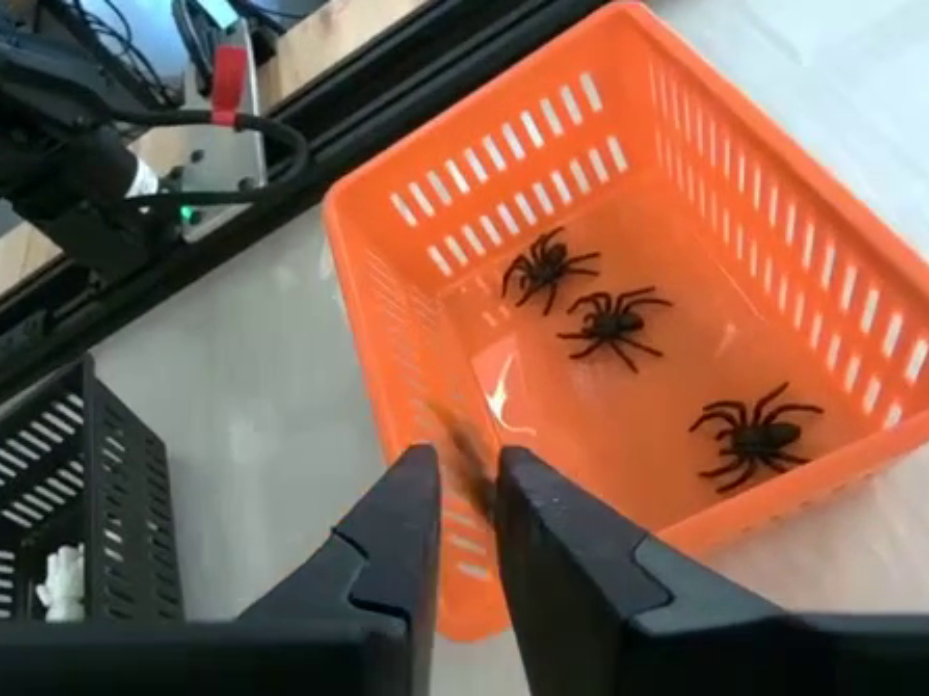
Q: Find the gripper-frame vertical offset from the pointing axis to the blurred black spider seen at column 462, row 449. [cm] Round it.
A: The up/down offset of the blurred black spider seen at column 462, row 449 from the tool axis, in the gripper frame, is 3 cm down.
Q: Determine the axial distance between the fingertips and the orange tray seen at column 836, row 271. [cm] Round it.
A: Moving straight along its axis, the tool tip reaches the level of the orange tray seen at column 836, row 271 after 5 cm.
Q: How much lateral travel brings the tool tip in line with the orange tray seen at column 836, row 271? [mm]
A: I need to move sideways to line up with the orange tray seen at column 836, row 271, and the move is 80 mm right.
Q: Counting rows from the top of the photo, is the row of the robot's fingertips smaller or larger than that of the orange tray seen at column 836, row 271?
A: The row number is larger for the robot's fingertips.
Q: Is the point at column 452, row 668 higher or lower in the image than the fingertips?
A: In the image, the point at column 452, row 668 appears lower than the fingertips.
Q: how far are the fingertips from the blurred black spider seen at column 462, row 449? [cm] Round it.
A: Measured at the fingertips, my distance to the blurred black spider seen at column 462, row 449 is 7 cm.
